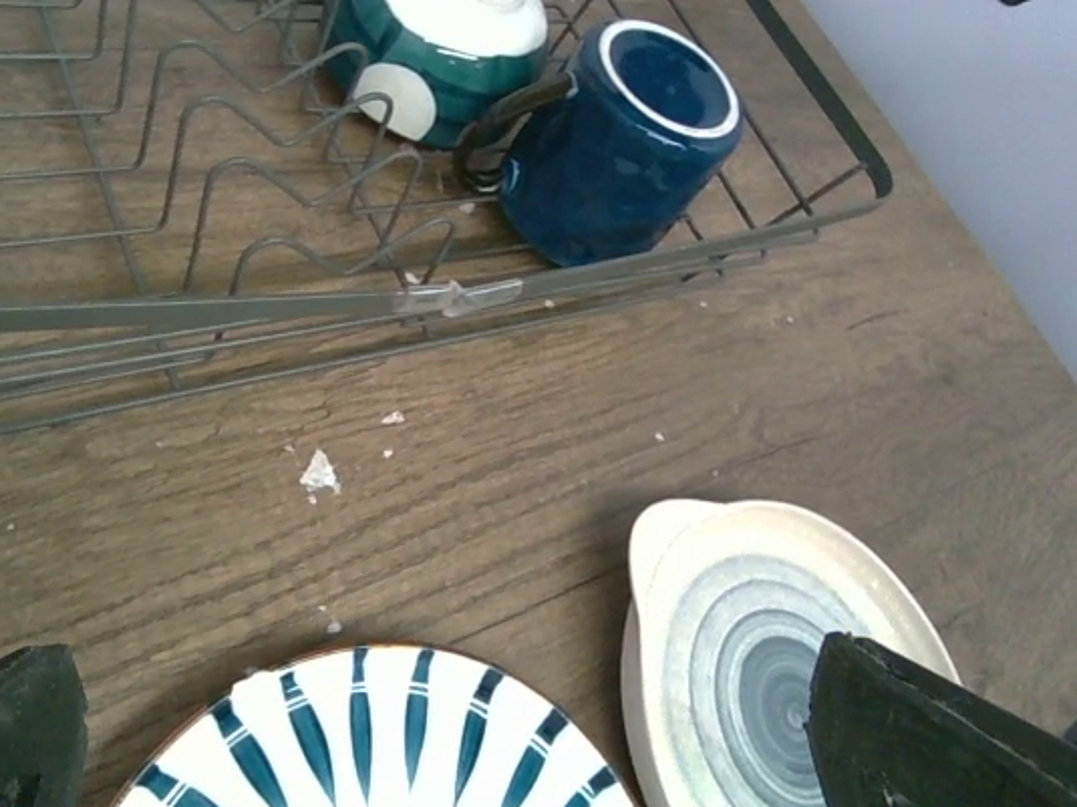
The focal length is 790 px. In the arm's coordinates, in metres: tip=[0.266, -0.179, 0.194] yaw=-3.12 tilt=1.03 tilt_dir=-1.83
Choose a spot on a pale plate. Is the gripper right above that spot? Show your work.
Pale plate: pixel (367, 761)
Going straight down, the gripper lands at: (204, 793)
Gap right in the image ≈ 0.051 m
Gap up in the image ≈ 0.011 m
Image right, in the arm's axes = (cos(yaw), sin(yaw)) = (cos(-3.12), sin(-3.12)) = (-1.000, -0.022)
Image up, in the arm's axes = (-sin(yaw), cos(yaw)) = (0.022, -1.000)
Move = gap right * image right + gap up * image up = 0.051 * (-1.000, -0.022) + 0.011 * (0.022, -1.000) = (-0.051, -0.012) m
Goal = tip + move = (0.266, -0.179) + (-0.051, -0.012) = (0.215, -0.191) m
Length of the move = sqrt((-0.051)^2 + (-0.012)^2) = 0.052 m
Lined up (within 0.02 m)? 0.052 >= 0.02, so no
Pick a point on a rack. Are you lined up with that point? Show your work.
Rack: pixel (125, 194)
Going straight down, the gripper lands at: (204, 793)
Gap right in the image ≈ -0.062 m
Gap up in the image ≈ 0.222 m
Image right, in the arm's axes = (cos(yaw), sin(yaw)) = (cos(-3.12), sin(-3.12)) = (-1.000, -0.022)
Image up, in the arm's axes = (-sin(yaw), cos(yaw)) = (0.022, -1.000)
Move = gap right * image right + gap up * image up = -0.062 * (-1.000, -0.022) + 0.222 * (0.022, -1.000) = (0.067, -0.221) m
Goal = tip + move = (0.266, -0.179) + (0.067, -0.221) = (0.333, -0.400) m
Length of the move = sqrt(0.067^2 + (-0.221)^2) = 0.231 m
Lined up (within 0.02 m)? 0.231 >= 0.02, so no
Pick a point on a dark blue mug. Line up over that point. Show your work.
Dark blue mug: pixel (637, 123)
Going straight down, the gripper lands at: (204, 793)
Gap right in the image ≈ 0.124 m
Gap up in the image ≈ 0.242 m
Image right, in the arm's axes = (cos(yaw), sin(yaw)) = (cos(-3.12), sin(-3.12)) = (-1.000, -0.022)
Image up, in the arm's axes = (-sin(yaw), cos(yaw)) = (0.022, -1.000)
Move = gap right * image right + gap up * image up = 0.124 * (-1.000, -0.022) + 0.242 * (0.022, -1.000) = (-0.119, -0.245) m
Goal = tip + move = (0.266, -0.179) + (-0.119, -0.245) = (0.147, -0.424) m
Length of the move = sqrt((-0.119)^2 + (-0.245)^2) = 0.272 m
Lined up before moving (within 0.02 m)? 0.272 >= 0.02, so no
